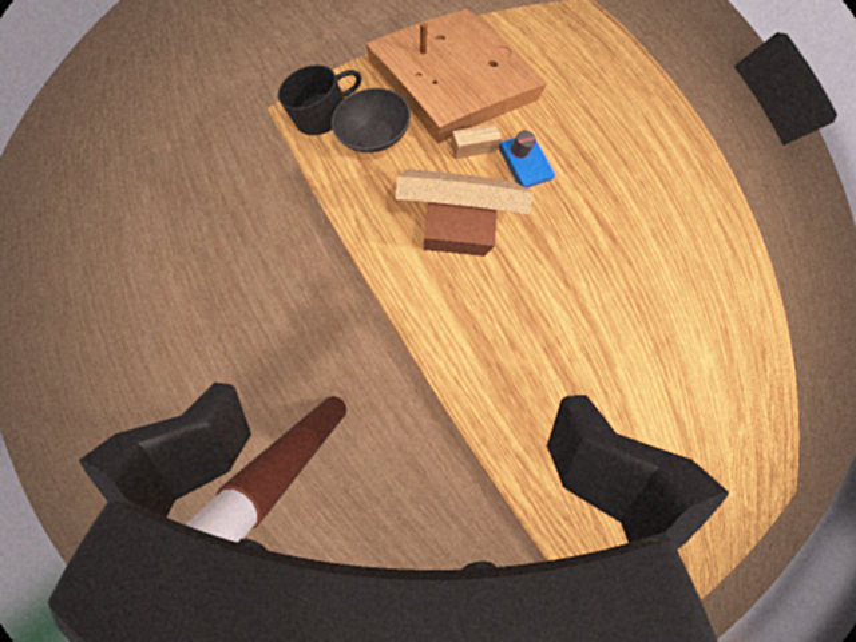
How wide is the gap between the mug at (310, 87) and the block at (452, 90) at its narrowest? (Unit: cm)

3.9cm

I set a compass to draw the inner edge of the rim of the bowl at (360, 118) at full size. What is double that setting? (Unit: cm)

10.4cm

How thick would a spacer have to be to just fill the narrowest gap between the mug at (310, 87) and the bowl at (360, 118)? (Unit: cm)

0.7cm

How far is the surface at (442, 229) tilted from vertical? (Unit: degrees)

90°

